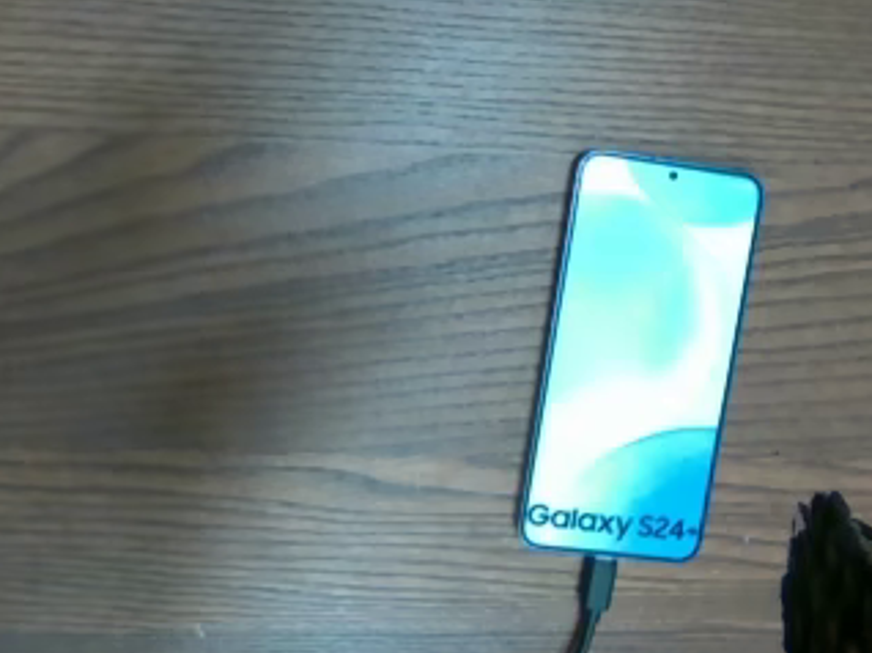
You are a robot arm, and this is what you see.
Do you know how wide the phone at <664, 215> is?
Approximately 7.5 centimetres.
